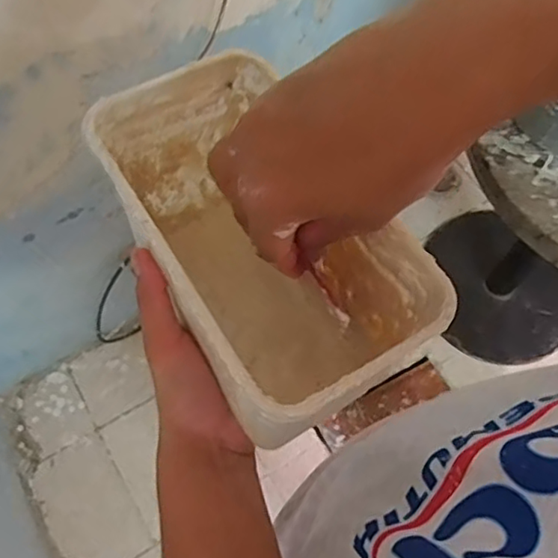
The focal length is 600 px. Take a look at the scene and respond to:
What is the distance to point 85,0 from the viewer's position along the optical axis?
2.271ft

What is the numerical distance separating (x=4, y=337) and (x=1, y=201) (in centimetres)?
47.9

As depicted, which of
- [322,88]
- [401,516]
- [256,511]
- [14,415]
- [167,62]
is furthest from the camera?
[14,415]

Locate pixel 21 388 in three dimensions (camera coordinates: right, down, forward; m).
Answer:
(-0.630, 0.268, 1.455)

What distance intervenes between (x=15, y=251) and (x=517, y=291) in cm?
117.7

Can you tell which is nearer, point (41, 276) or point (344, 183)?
point (344, 183)

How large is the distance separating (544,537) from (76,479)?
130.6 cm

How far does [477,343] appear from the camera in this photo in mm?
1519

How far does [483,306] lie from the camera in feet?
5.022

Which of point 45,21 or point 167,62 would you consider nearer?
point 45,21

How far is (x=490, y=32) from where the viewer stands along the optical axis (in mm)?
205

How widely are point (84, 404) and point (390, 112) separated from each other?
4.490ft

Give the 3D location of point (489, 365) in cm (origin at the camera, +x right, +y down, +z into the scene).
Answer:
(52.4, 21.5, 148.2)

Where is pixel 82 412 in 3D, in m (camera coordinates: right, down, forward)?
(-0.471, 0.320, 1.429)

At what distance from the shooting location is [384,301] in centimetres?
32.6

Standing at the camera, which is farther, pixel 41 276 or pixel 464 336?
pixel 464 336

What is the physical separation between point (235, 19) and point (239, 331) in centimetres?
63.7

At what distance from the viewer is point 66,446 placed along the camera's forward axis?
1388mm

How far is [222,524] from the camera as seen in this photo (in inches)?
13.94

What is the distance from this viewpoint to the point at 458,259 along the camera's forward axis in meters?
1.542

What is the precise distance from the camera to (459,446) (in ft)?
1.076

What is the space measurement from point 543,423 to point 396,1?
0.874 metres

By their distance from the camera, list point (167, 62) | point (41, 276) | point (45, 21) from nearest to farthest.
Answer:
point (45, 21), point (167, 62), point (41, 276)
